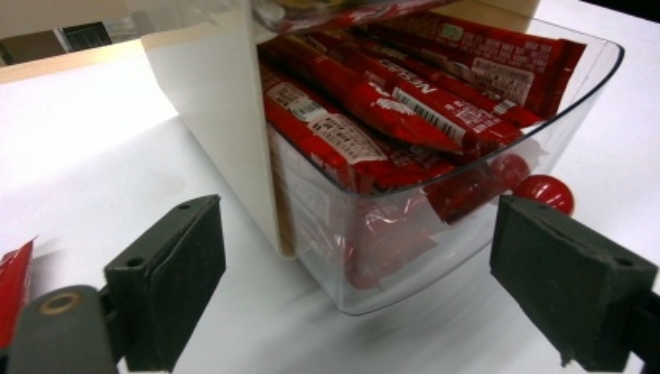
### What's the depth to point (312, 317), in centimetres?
13.5

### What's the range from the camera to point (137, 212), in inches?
6.8

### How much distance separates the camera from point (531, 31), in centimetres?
13.5

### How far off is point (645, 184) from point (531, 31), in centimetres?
12.4

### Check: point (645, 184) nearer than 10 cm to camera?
Nope.

